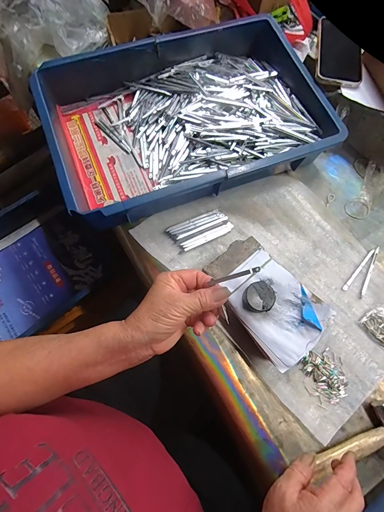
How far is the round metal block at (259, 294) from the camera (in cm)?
36.4
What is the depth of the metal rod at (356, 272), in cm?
43.6
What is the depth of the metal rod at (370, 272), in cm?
43.6
